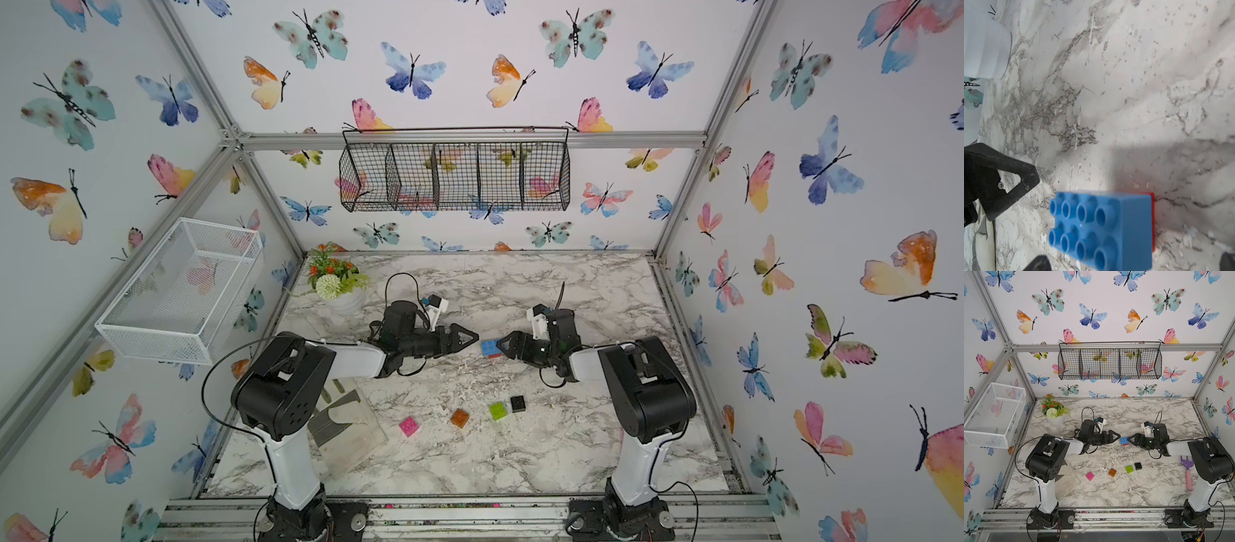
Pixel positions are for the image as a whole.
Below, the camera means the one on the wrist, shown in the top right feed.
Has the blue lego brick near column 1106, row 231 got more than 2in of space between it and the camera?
Yes
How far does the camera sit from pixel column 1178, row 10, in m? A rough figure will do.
It's roughly 0.13m from the lens.
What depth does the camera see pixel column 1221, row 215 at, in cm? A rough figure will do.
Depth: 10cm.
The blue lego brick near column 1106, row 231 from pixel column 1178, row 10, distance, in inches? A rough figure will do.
That's roughly 5in.
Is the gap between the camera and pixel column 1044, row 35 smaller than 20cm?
No
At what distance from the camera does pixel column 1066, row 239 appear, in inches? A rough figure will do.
Approximately 5in.
